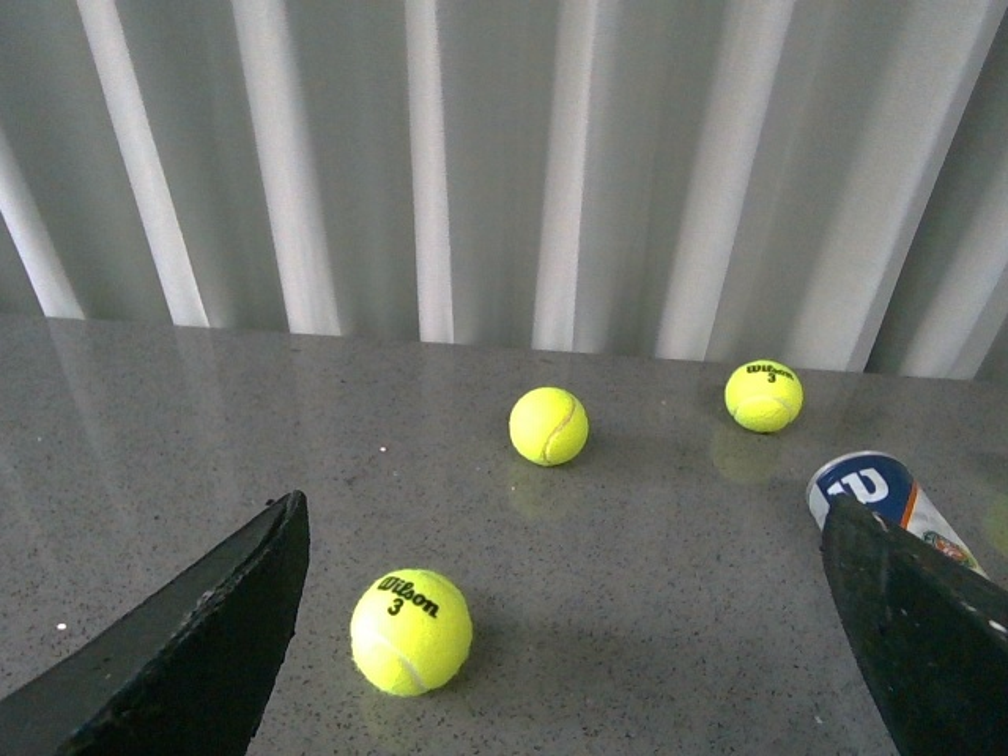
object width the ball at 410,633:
2.6 in
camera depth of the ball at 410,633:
12.9 in
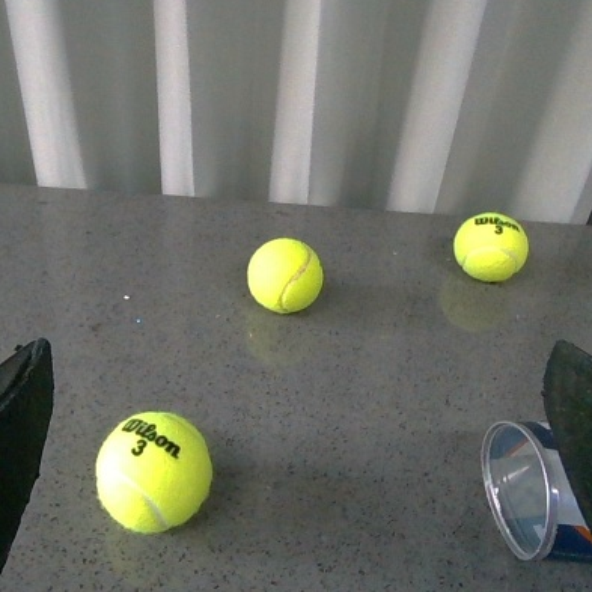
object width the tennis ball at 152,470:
2.6 in
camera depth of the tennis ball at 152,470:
13.0 in
